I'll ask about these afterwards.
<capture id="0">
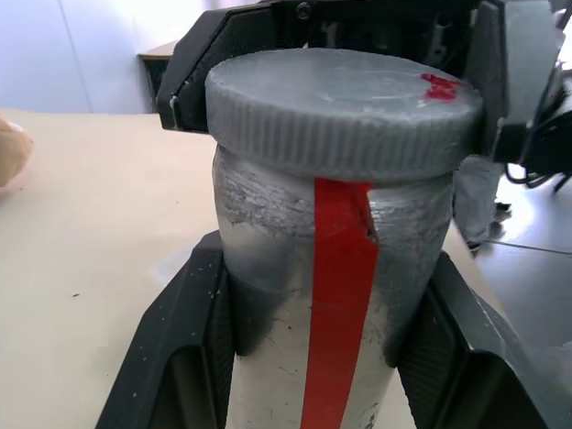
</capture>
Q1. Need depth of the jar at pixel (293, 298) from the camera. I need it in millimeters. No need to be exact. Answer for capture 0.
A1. 64

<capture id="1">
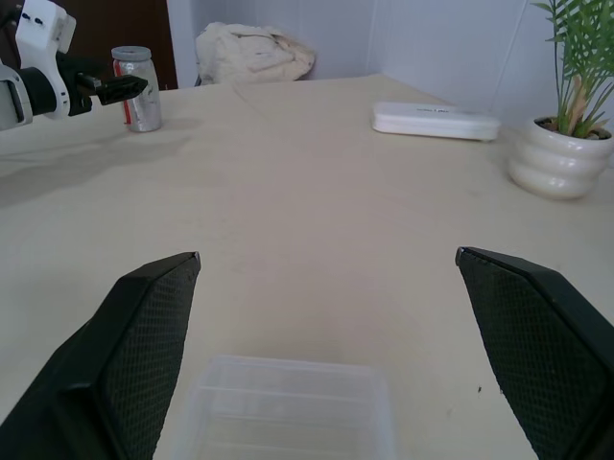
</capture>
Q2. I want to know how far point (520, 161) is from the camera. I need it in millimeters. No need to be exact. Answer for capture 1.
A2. 467

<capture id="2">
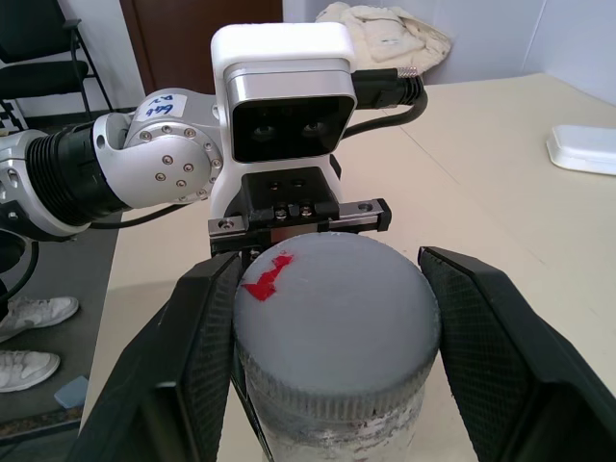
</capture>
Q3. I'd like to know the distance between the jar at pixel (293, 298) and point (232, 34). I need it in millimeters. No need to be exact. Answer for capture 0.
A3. 60

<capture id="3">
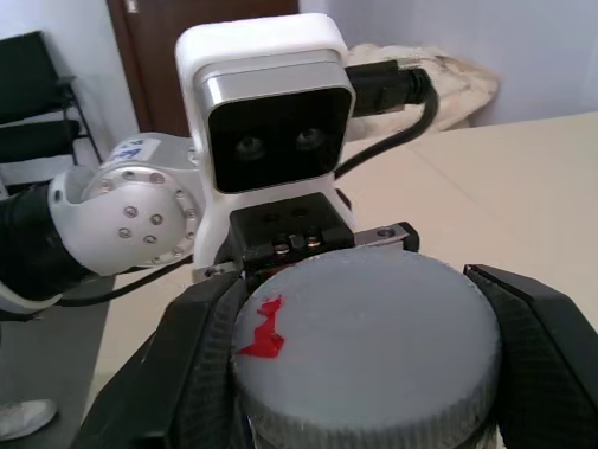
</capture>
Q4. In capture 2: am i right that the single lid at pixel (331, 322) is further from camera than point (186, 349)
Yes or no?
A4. yes

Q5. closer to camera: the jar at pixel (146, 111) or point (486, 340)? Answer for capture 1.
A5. point (486, 340)

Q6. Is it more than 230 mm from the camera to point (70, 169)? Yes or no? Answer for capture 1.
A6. yes

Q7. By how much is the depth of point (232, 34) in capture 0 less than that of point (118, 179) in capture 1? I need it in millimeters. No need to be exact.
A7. 347

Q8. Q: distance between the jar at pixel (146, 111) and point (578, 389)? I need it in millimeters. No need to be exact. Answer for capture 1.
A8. 565

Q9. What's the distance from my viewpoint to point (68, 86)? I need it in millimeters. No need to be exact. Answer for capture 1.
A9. 397

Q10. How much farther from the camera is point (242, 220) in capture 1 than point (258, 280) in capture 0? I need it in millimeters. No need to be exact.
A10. 312

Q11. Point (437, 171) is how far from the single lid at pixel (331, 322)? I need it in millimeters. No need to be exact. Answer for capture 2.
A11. 435

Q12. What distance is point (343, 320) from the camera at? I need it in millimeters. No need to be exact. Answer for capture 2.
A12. 86

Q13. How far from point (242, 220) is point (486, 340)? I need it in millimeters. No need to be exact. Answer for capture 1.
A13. 308

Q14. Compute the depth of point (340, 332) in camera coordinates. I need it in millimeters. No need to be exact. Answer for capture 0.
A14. 66

